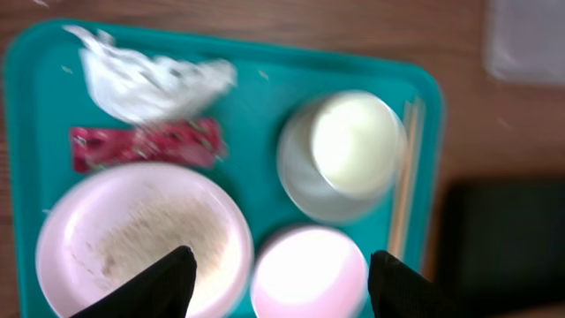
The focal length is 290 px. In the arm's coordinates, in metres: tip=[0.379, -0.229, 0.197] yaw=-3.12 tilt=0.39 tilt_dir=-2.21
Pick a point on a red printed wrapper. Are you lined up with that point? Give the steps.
Red printed wrapper: pixel (183, 142)
Going straight down, the gripper lands at: (232, 162)
Offset right in the image ≈ -0.046 m
Offset up in the image ≈ 0.023 m
Image right, in the arm's axes = (cos(yaw), sin(yaw)) = (cos(-3.12), sin(-3.12)) = (-1.000, -0.022)
Image up, in the arm's axes = (-sin(yaw), cos(yaw)) = (0.022, -1.000)
Move = offset right × image right + offset up × image up = -0.046 × (-1.000, -0.022) + 0.023 × (0.022, -1.000) = (0.047, -0.022) m
Goal = tip + move = (0.379, -0.229) + (0.047, -0.022) = (0.426, -0.251) m
Length of the move = √(0.047² + (-0.022)²) = 0.052 m
Lined up (within 0.02 m)? 0.052 ≥ 0.02, so no
